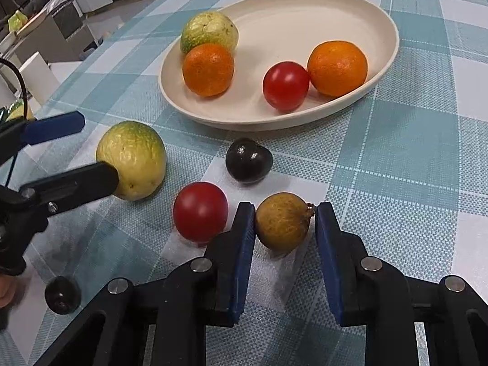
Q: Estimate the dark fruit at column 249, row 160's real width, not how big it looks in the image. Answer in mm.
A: 25mm
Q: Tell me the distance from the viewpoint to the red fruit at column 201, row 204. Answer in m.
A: 0.127m
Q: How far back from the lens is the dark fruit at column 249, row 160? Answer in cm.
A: 14.5cm
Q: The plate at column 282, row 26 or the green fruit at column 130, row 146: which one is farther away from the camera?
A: the plate
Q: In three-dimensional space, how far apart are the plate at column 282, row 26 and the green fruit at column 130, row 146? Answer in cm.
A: 18.8cm
